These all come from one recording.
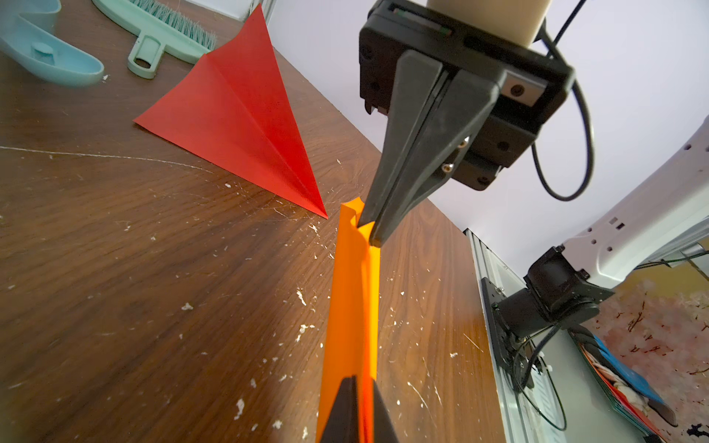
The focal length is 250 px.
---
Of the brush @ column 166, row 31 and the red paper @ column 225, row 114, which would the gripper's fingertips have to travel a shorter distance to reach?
the red paper
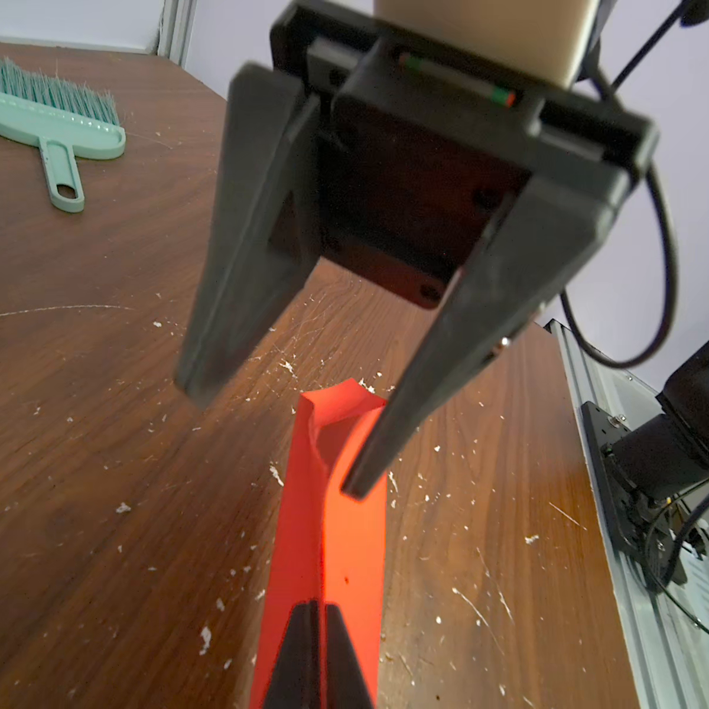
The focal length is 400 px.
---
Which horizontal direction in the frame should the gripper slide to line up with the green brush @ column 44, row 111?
left
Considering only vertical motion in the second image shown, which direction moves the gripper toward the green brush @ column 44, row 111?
up
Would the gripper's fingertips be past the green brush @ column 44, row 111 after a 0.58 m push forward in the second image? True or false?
true
